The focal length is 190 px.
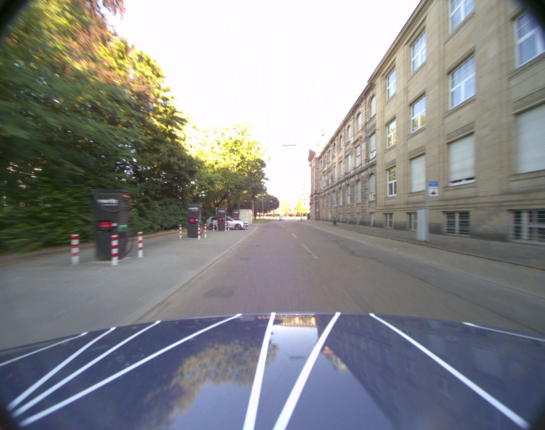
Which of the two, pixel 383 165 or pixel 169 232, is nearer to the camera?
pixel 169 232

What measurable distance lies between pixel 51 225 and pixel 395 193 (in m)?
23.9

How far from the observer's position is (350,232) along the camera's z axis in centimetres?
1785

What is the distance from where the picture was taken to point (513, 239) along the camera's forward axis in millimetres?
8450

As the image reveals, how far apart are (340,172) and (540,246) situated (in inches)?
1042

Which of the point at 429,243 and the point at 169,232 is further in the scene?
the point at 169,232

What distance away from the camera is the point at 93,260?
19.9 feet

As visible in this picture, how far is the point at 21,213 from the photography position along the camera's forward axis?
6700mm

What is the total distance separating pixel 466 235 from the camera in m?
12.0

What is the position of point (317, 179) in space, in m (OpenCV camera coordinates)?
(10.82, -9.37, 47.61)

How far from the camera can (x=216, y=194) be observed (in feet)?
90.6

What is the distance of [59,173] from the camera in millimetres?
7065

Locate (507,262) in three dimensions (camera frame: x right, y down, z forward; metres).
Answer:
(7.63, 1.47, 6.25)

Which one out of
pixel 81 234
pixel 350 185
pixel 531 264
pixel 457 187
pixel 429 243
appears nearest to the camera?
pixel 531 264

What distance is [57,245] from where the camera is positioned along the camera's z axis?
25.8 ft

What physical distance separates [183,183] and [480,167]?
66.1 feet

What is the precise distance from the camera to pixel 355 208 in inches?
1011

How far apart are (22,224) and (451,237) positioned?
19.9 metres

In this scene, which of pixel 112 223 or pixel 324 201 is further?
pixel 324 201

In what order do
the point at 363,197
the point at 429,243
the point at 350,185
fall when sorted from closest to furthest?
the point at 429,243, the point at 363,197, the point at 350,185

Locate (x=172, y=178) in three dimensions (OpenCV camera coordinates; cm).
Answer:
(-842, -324, 1600)

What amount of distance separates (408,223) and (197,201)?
67.5ft

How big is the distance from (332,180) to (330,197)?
130 inches
